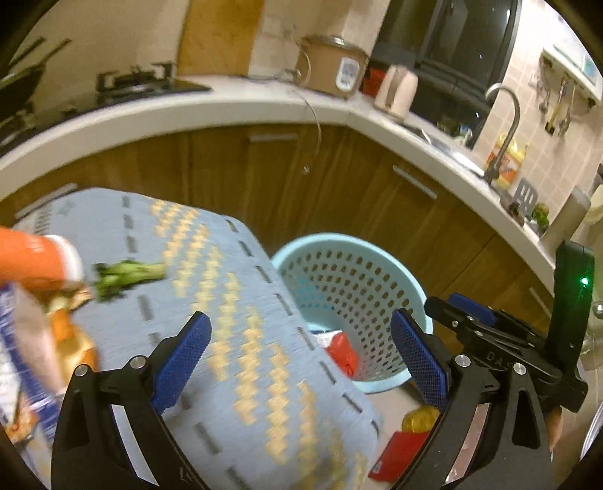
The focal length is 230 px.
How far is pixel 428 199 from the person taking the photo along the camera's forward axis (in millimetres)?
525

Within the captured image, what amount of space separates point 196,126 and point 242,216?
12.00 inches

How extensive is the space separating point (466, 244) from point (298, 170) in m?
0.503

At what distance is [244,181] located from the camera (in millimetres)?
533

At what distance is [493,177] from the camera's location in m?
0.630

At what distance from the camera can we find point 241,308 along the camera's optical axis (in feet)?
0.652

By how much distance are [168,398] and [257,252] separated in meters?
0.204

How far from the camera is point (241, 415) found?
13.5 centimetres

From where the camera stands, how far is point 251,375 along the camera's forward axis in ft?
0.522

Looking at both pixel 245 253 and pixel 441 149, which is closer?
pixel 245 253

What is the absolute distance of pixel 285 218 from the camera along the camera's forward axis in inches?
30.17

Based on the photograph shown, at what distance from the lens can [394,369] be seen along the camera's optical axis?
11.88 inches

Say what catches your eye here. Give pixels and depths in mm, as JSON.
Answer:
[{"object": "tablecloth", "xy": [245, 302], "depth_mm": 205}]

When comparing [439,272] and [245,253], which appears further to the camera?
[439,272]

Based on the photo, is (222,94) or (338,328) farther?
(338,328)

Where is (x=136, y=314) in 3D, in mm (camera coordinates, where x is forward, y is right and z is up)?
(160, -145, -57)

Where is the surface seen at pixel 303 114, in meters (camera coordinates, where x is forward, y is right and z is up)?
(0.480, 0.005, 0.318)

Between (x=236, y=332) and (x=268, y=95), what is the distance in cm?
48.7
